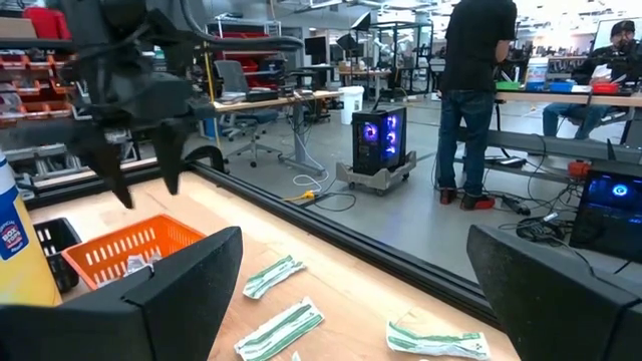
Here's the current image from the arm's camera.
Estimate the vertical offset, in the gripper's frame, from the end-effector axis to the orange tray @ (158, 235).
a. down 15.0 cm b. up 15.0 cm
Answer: a
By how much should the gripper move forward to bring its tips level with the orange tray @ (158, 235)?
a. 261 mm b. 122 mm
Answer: a
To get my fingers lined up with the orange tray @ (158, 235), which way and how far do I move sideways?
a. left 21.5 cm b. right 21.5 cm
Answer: a
